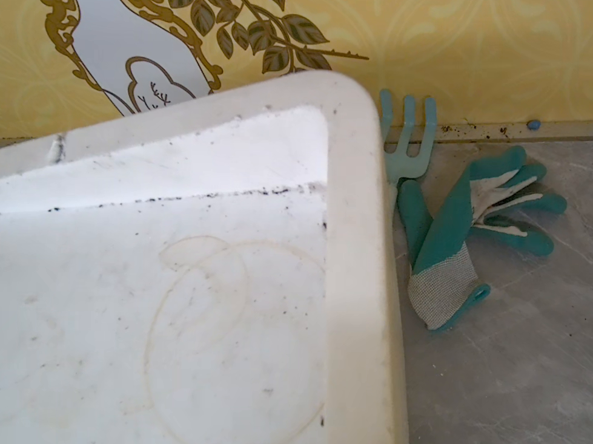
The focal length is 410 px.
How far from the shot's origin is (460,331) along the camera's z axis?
0.34 metres

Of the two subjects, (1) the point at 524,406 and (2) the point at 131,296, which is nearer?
(2) the point at 131,296

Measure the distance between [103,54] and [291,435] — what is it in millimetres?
462

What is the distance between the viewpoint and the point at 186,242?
163mm

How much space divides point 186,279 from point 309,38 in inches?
12.63

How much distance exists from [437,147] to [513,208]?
0.11m

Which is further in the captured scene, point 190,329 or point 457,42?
point 457,42

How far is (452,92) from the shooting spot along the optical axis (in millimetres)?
425

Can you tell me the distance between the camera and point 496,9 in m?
0.35

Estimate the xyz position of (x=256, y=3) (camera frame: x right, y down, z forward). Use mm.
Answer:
(-31, -179, 395)

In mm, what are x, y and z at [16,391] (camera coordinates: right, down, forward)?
(-102, 60, 164)

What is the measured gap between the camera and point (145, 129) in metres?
0.17

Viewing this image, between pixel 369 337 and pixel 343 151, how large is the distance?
56 mm

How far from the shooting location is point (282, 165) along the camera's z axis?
6.03 inches

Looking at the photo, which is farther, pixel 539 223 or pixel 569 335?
pixel 539 223

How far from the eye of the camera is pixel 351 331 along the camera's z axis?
102 millimetres

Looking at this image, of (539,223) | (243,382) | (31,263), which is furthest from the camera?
(539,223)

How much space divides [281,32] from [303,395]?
0.36 m

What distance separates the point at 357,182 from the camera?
0.12 metres

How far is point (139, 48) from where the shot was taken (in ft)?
1.52

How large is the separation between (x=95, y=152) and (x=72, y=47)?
362mm

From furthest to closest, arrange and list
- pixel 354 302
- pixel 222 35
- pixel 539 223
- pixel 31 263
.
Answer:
pixel 222 35 > pixel 539 223 > pixel 31 263 > pixel 354 302

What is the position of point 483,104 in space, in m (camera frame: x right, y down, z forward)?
(0.200, -0.116, 0.423)
